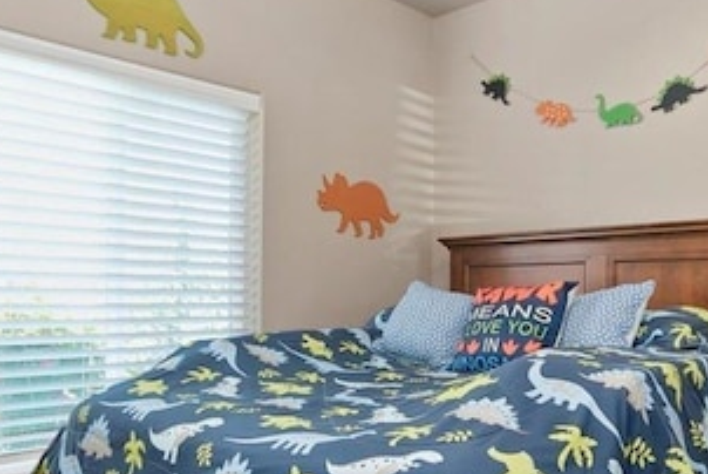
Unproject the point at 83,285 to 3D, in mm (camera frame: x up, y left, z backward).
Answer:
(-179, 988, -2568)

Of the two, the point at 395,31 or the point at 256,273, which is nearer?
the point at 256,273

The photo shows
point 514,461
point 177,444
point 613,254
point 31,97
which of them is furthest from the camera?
point 613,254

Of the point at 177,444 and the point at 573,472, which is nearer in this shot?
the point at 573,472

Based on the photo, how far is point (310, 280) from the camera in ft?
10.9

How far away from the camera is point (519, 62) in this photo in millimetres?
3636

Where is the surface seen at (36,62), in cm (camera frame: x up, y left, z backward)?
(60, 110, -248)

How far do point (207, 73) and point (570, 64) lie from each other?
170 centimetres

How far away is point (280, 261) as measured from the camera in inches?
126

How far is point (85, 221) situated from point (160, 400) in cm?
96

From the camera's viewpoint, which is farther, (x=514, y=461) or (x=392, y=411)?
(x=392, y=411)

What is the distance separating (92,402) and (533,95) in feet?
8.39

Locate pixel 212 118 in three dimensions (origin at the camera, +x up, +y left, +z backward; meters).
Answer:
(0.49, 0.60, -3.02)

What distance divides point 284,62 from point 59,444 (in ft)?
6.42

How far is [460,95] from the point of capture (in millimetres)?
3892

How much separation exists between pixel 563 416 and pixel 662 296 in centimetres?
178

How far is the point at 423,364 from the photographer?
275cm

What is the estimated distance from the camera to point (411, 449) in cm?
128

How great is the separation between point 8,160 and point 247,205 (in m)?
1.01

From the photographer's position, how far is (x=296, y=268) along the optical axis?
3.26m

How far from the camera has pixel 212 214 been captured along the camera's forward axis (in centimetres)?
299

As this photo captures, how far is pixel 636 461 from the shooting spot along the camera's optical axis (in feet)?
4.55

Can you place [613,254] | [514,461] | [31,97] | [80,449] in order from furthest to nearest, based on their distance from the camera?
1. [613,254]
2. [31,97]
3. [80,449]
4. [514,461]
